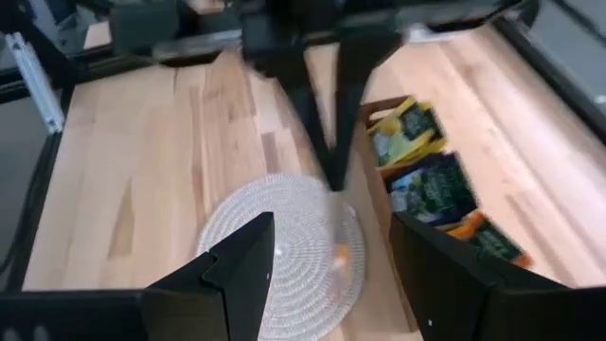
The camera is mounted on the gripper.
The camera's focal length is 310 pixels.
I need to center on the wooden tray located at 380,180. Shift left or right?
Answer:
right
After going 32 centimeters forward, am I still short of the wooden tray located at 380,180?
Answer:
No
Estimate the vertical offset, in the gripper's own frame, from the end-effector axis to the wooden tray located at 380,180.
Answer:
7.1 centimeters down
